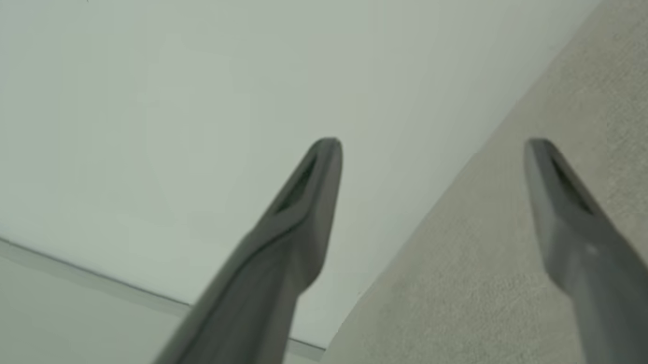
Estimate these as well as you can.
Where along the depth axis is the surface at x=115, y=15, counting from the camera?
~72.7 cm.
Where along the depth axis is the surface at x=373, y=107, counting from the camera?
~70.3 cm.
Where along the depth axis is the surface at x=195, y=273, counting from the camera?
~110.9 cm.
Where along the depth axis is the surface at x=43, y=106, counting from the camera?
~89.0 cm.
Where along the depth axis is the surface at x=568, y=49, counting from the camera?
~37.0 cm.
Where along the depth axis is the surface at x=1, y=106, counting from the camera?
~91.8 cm.
